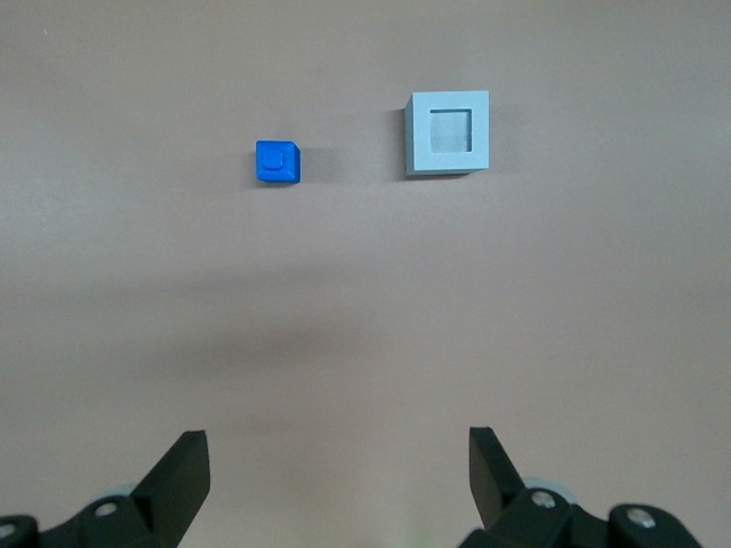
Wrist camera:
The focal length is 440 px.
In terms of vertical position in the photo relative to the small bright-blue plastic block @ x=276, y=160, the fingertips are further down.
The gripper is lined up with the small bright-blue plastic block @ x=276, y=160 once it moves 10.2 cm to the left and 14.0 cm up.
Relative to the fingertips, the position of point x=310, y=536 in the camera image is lower.
